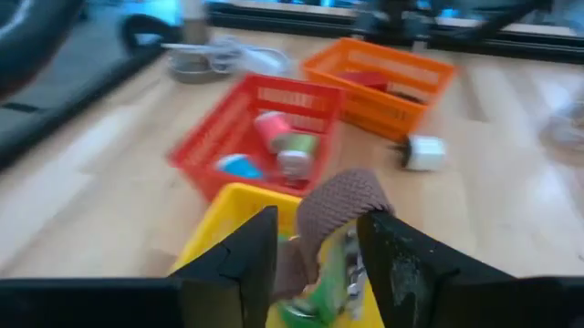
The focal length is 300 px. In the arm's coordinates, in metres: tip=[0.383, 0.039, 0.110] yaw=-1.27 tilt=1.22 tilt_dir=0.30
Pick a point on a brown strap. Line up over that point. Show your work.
Brown strap: pixel (349, 195)
Spot straight below the gripper: (321, 218)
Error right in the picture: about 0.009 m
Error up in the picture: about 0.000 m
Picture right, in the arm's axes = (cos(yaw), sin(yaw)) = (cos(-1.27), sin(-1.27)) = (0.296, -0.955)
Picture up, in the arm's axes = (-sin(yaw), cos(yaw)) = (0.955, 0.296)
Move = error right * picture right + error up * picture up = 0.009 * (0.296, -0.955) + 0.000 * (0.955, 0.296) = (0.003, -0.009) m
Target = tip + move = (0.383, 0.039) + (0.003, -0.009) = (0.386, 0.030) m
Distance to move = sqrt(0.003^2 + (-0.009)^2) = 0.009 m
Lined up before the move (within 0.02 m)? 0.009 < 0.02, so yes
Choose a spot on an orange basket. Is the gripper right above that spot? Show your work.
Orange basket: pixel (378, 110)
Spot straight below the gripper: (321, 218)
Error right in the picture: about 0.078 m
Error up in the picture: about 0.202 m
Picture right, in the arm's axes = (cos(yaw), sin(yaw)) = (cos(-1.27), sin(-1.27)) = (0.296, -0.955)
Picture up, in the arm's axes = (-sin(yaw), cos(yaw)) = (0.955, 0.296)
Move = error right * picture right + error up * picture up = 0.078 * (0.296, -0.955) + 0.202 * (0.955, 0.296) = (0.216, -0.015) m
Target = tip + move = (0.383, 0.039) + (0.216, -0.015) = (0.599, 0.024) m
Distance to move = sqrt(0.216^2 + (-0.015)^2) = 0.217 m
Lined up (within 0.02 m)? 0.217 >= 0.02, so no
